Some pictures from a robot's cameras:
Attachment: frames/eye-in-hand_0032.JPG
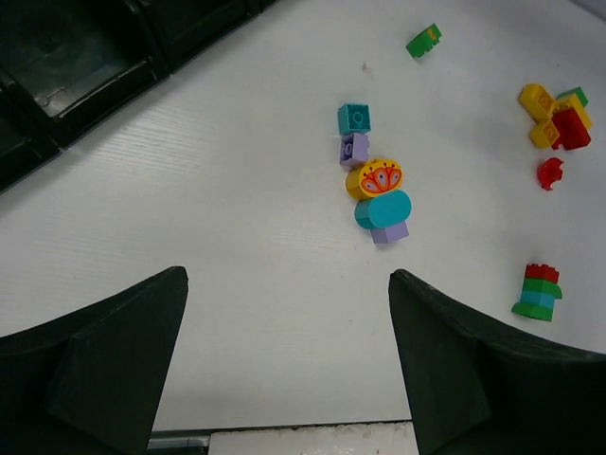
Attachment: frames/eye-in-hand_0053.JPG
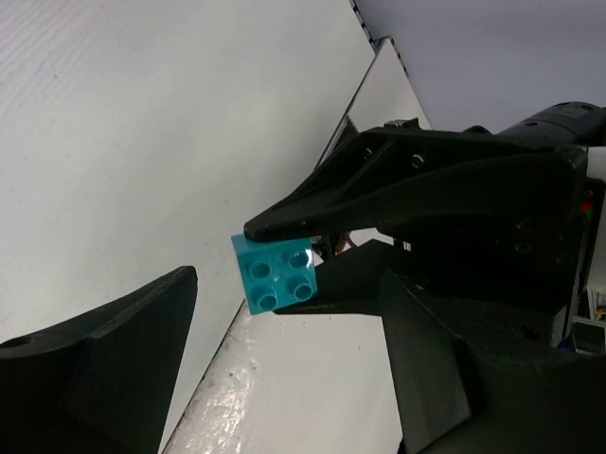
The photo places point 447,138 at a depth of 15.0 cm.
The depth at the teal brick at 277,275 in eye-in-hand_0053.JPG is 15.5 cm.
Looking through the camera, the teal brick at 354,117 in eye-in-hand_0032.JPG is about 44.0 cm away.
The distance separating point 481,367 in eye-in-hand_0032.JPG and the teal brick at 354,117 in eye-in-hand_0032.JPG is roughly 40.3 cm.
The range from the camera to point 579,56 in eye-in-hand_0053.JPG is 53.0 cm.
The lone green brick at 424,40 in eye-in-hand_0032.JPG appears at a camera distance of 46.9 cm.
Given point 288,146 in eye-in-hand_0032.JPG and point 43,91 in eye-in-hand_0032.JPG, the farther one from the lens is point 288,146 in eye-in-hand_0032.JPG.
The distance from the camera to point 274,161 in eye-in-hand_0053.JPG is 47.2 cm.
